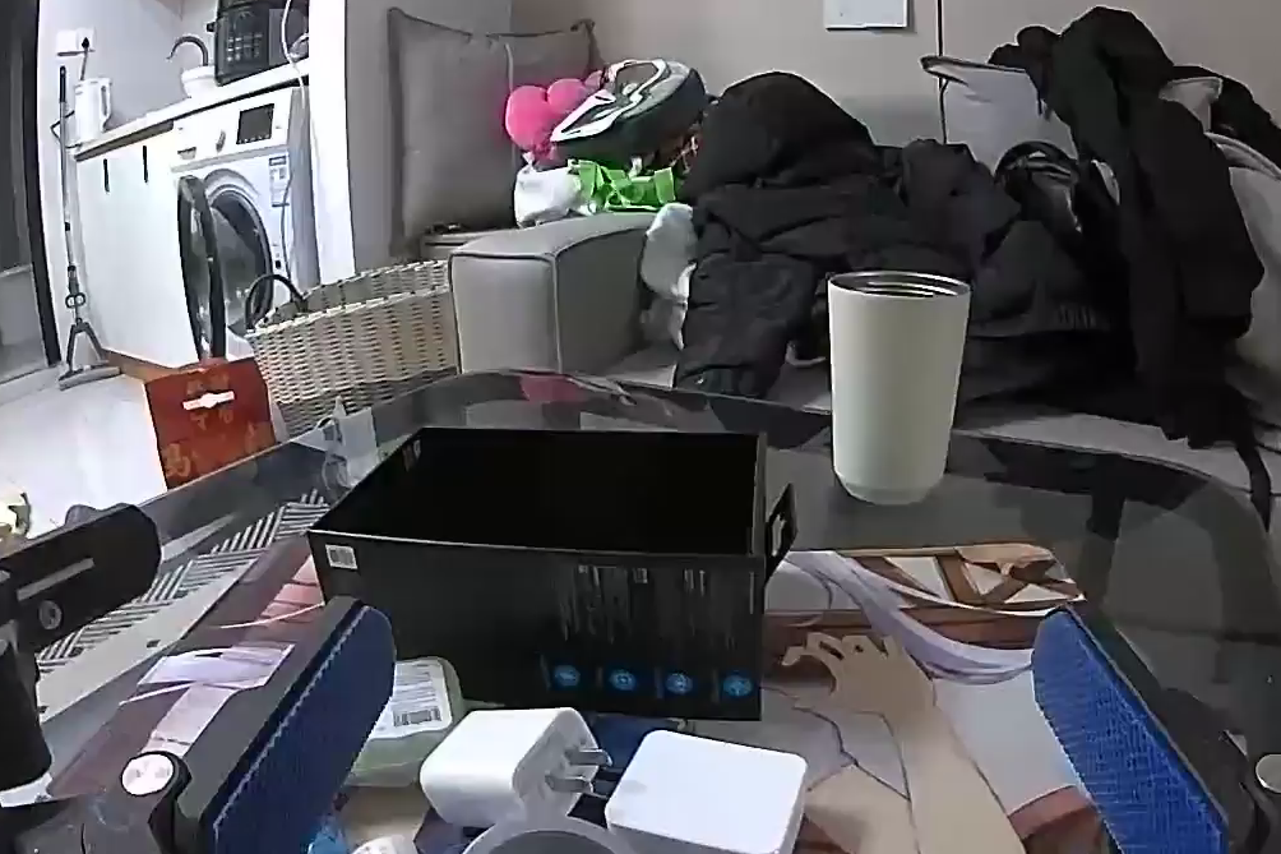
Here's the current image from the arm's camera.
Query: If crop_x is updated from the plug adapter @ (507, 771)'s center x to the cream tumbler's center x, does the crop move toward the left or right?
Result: right
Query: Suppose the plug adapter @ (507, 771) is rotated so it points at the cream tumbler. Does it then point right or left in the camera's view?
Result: right
